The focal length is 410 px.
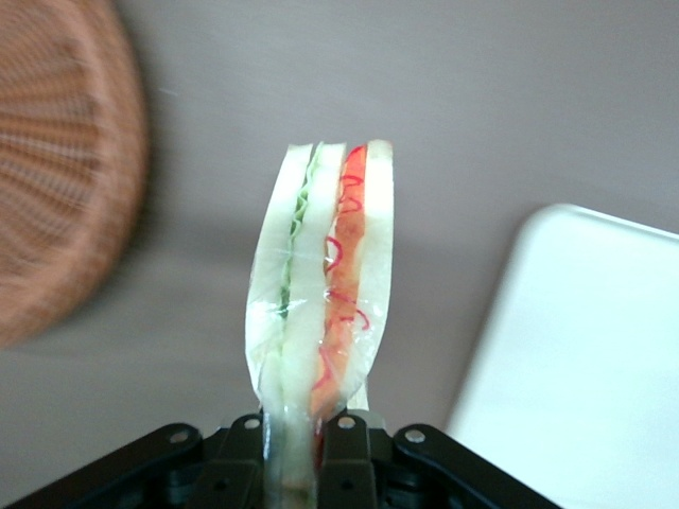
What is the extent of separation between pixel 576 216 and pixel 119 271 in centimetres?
33.8

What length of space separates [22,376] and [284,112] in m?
0.28

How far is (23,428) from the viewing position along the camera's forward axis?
1.062 feet

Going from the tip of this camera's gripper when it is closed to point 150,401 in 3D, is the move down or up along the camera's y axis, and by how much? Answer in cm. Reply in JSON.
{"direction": "down", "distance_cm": 5.9}

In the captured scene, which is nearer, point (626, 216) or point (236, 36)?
point (236, 36)

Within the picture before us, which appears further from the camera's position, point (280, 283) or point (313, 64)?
point (313, 64)

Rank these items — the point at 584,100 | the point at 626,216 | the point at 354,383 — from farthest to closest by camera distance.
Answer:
1. the point at 626,216
2. the point at 584,100
3. the point at 354,383

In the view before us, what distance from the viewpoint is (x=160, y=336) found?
1.019ft

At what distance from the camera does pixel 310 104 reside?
277mm

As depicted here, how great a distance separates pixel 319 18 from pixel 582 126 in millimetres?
197

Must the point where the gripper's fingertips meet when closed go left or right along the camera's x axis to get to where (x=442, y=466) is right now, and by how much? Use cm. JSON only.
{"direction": "right", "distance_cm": 3.6}

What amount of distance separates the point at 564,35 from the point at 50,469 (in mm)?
506

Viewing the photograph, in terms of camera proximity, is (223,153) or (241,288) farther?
(241,288)

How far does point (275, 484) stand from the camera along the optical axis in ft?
0.37

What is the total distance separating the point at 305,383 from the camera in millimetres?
125

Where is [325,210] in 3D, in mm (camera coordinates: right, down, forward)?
(-7, -19, 160)

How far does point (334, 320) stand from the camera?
0.14 metres

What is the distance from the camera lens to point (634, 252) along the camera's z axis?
0.31m

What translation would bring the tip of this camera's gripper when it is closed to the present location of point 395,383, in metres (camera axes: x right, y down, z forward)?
(0.055, 0.047, 0.167)

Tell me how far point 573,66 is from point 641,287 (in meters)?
0.18

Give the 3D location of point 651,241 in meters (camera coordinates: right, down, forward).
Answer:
(0.236, -0.014, 0.311)

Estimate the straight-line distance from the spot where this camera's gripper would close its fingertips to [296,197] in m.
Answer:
0.08

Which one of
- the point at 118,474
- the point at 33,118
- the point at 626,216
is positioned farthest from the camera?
the point at 626,216

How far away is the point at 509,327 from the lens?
0.32m

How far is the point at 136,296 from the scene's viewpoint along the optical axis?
30.2 cm

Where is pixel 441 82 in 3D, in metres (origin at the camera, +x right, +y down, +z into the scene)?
(0.067, -0.121, 0.278)

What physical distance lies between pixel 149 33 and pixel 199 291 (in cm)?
17.4
